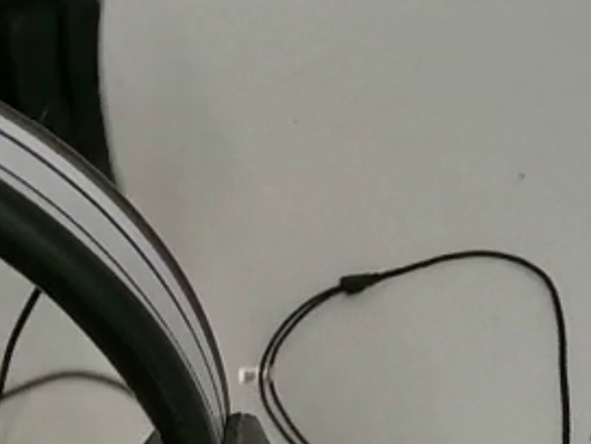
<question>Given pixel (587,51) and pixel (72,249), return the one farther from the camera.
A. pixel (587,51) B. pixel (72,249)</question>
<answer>A.</answer>
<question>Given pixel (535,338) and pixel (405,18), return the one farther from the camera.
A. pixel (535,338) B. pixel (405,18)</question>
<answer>B.</answer>
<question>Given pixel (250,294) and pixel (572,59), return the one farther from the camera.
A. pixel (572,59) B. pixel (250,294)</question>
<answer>A.</answer>
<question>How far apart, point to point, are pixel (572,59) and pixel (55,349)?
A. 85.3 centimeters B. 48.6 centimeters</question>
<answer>B.</answer>
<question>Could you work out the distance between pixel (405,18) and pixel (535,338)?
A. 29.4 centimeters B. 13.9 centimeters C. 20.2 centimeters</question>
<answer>A.</answer>
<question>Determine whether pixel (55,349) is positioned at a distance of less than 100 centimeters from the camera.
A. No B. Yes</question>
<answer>B.</answer>
